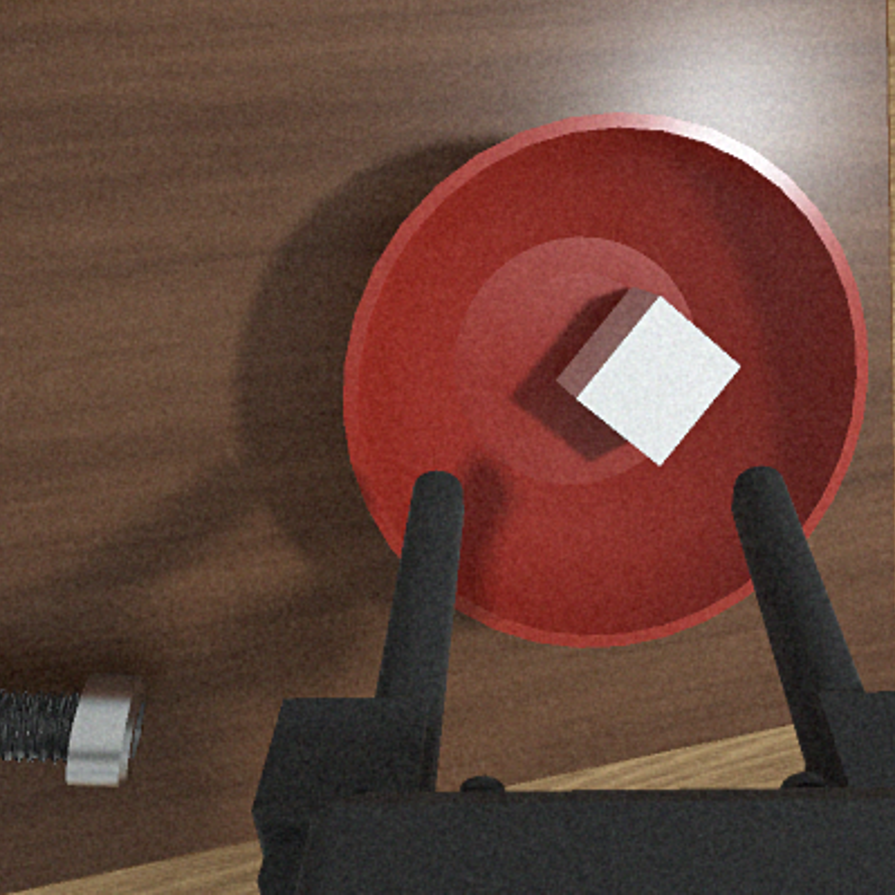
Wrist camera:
Give the lateral move that would center the gripper on the bolt located at x=14, y=725. [centimetres]
Answer:
left 12.9cm
L/R offset to the block from the tips (centimetres)?
Answer:
right 1.5cm
What planar move lines the claw up with the bowl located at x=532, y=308, no forward motion (centimetres)?
Answer:
left 1.2cm, up 0.4cm
The spot at pixel x=265, y=606, relative to the gripper: left side or right side?
Answer:
left
what sideways move puts the gripper in line with the spot at pixel x=126, y=539 (centimetres)?
Answer:
left 11.1cm
